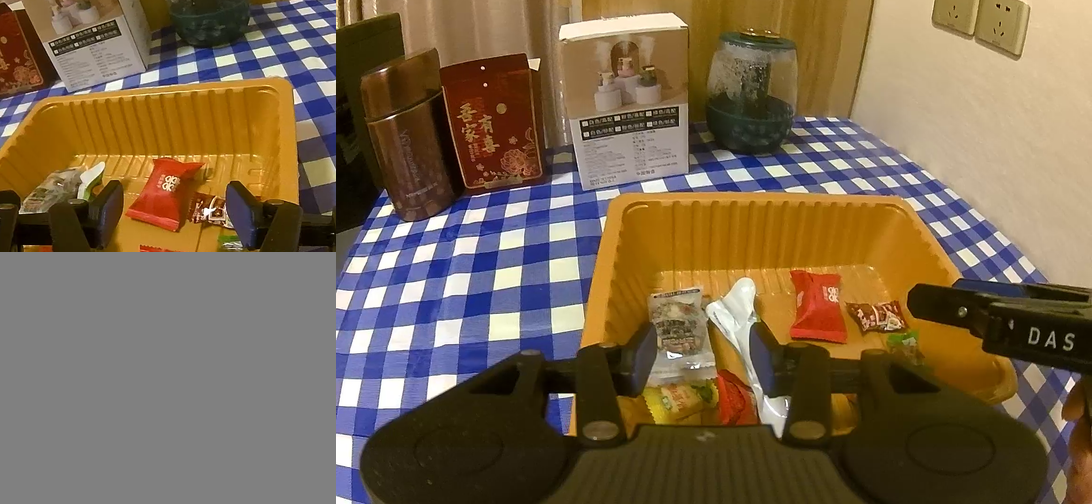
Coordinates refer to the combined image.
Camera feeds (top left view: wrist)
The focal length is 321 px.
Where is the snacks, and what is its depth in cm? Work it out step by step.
Position in the image: (165, 194)
Edge pixels: (153, 225), (176, 159)
Apparent size = √((176 - 153)² + (225 - 159)²) = 70 px
Physical size ≈ 6.0 cm
Distance = focal length · physical size / apparent size = 321 · 6.0 / 70 = 27.5 cm
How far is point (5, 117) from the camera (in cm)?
47.0
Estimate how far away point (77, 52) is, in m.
0.445
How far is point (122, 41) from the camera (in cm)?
43.7
